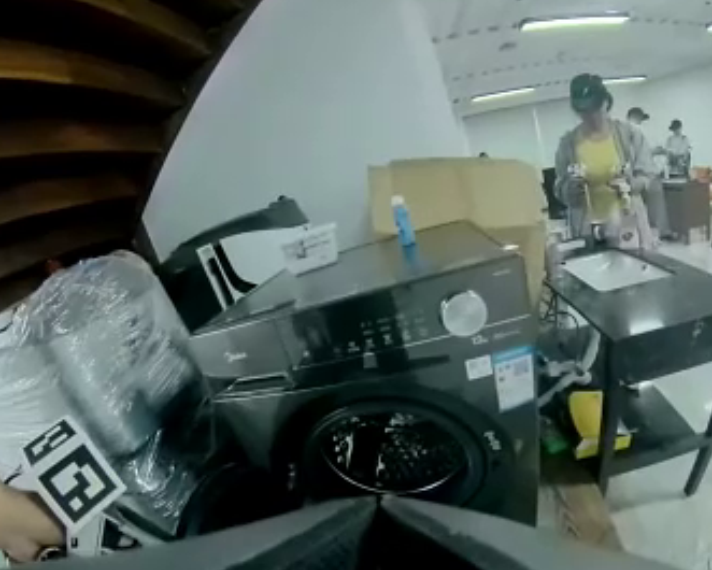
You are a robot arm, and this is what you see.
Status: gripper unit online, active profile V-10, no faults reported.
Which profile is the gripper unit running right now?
The active profile is V-10.
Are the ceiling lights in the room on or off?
The ceiling lights are on.
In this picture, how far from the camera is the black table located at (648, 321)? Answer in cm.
61.4 centimetres.
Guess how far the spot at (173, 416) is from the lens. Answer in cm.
72.5 centimetres.
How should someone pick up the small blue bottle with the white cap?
Grip its sides gently and keep it upright.
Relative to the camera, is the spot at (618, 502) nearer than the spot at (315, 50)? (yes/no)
Yes.
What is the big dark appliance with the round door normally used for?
It is normally used for washing clothes.
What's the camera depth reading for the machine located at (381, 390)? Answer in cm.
49.7 centimetres.
